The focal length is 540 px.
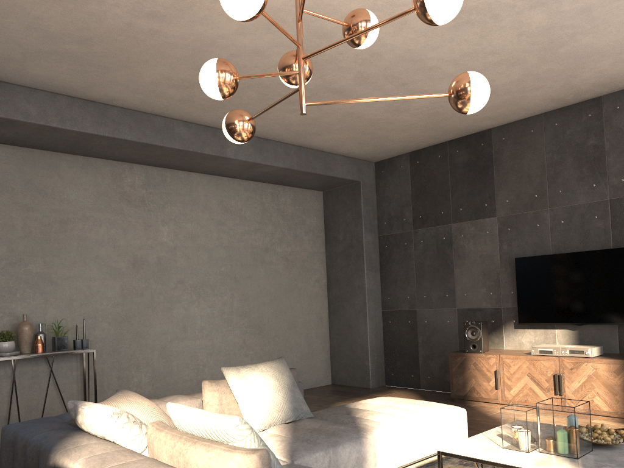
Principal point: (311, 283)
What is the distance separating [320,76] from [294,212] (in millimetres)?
2953

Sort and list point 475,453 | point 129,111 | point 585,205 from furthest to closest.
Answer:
point 585,205, point 129,111, point 475,453

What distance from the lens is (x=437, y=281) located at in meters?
6.66

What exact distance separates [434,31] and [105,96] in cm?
284

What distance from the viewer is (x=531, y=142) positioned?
18.9 feet

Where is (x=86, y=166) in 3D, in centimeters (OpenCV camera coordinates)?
(-230, -119, 548)

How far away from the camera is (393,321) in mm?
7174

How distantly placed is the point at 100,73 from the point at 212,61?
87.2 inches

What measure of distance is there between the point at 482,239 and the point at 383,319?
1786mm

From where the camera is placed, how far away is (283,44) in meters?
3.92

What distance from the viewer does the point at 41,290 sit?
5121mm

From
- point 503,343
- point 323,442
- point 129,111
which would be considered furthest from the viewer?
point 503,343

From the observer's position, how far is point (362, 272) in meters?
7.18

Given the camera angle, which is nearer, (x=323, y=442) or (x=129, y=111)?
(x=323, y=442)

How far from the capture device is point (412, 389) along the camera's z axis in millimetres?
6923

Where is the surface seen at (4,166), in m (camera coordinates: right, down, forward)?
(-2.84, -1.08, 4.97)

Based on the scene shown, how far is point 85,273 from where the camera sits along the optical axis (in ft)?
17.7

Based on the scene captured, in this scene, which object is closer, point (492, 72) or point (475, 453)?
point (475, 453)

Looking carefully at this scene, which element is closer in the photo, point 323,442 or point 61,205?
point 323,442

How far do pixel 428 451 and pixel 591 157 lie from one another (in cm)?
352

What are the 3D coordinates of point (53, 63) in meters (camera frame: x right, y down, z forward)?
(-1.95, -1.66, 4.07)

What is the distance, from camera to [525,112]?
18.5 feet

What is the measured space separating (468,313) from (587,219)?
1665 mm
